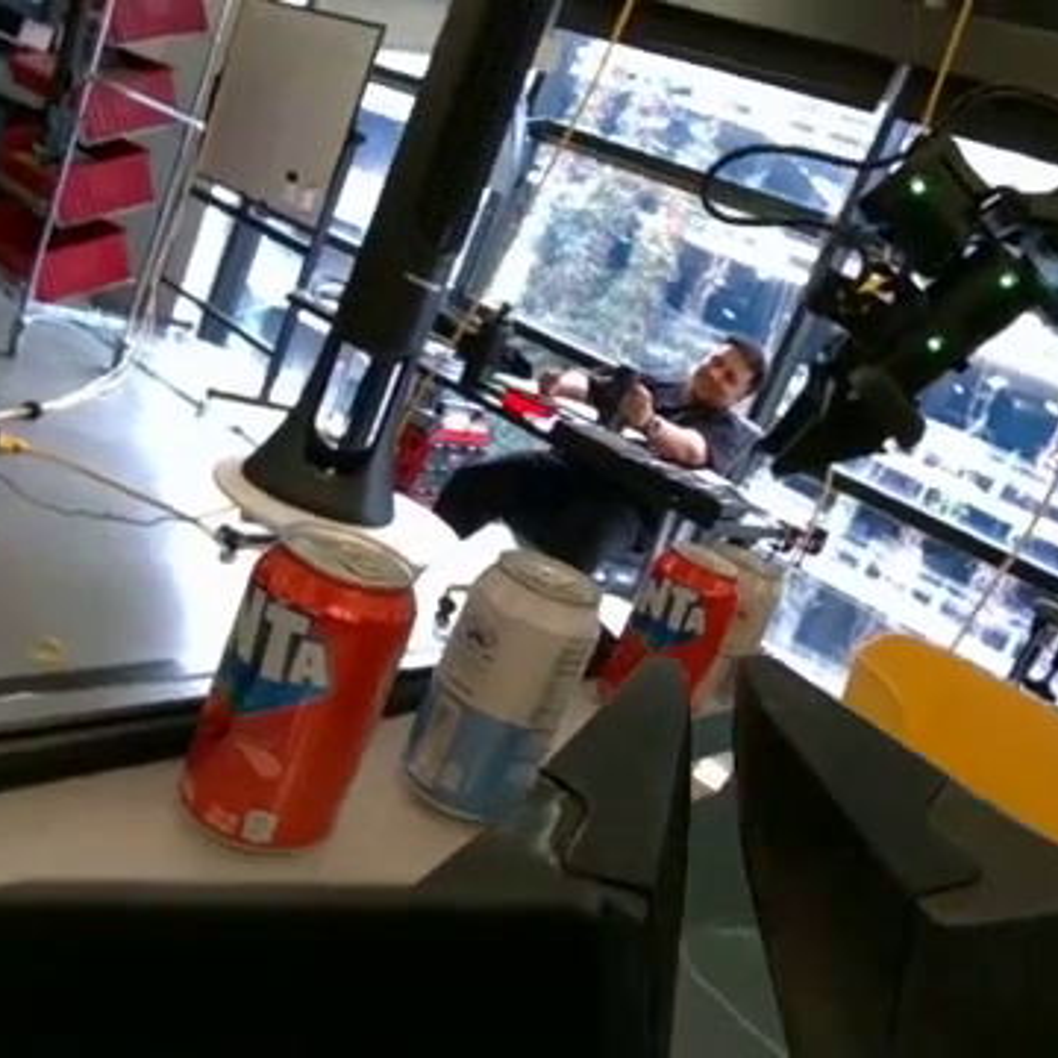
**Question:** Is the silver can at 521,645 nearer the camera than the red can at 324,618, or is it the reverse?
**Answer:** the red can

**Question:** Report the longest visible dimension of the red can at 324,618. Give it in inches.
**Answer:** 5.0 in

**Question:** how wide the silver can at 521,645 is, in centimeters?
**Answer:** 6.3 cm

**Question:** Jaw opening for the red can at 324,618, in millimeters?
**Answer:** 64 mm

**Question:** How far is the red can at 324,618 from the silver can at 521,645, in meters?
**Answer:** 0.107 m

